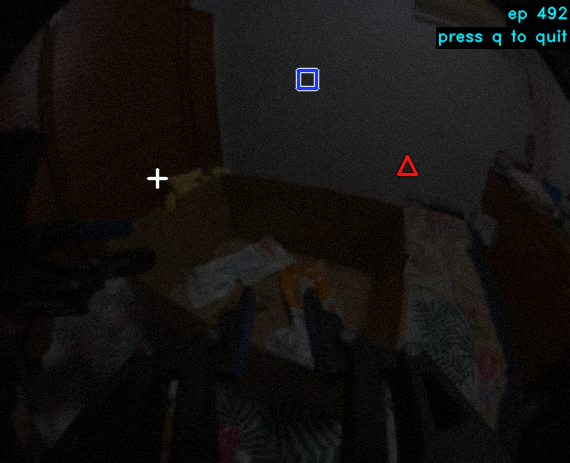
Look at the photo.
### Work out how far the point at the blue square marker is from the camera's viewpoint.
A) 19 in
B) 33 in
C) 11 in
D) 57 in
D

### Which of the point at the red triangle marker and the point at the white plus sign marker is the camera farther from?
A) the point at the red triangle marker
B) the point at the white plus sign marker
A

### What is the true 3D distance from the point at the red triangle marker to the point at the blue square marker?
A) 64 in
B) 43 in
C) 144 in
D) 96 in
B

